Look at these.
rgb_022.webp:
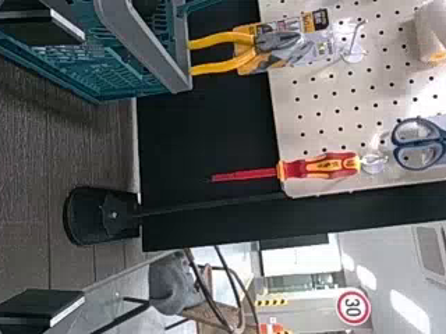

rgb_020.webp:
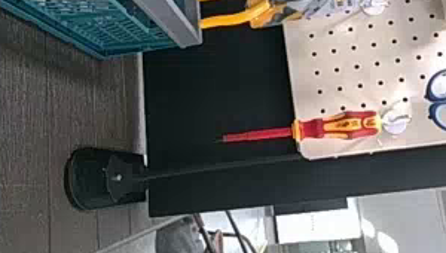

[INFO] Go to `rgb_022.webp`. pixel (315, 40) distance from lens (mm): 397
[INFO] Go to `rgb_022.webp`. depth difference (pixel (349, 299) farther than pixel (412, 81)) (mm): 3486
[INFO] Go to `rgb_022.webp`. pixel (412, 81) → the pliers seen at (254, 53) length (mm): 252
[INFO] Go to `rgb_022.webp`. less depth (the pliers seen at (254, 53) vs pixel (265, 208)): pliers seen at (254, 53)
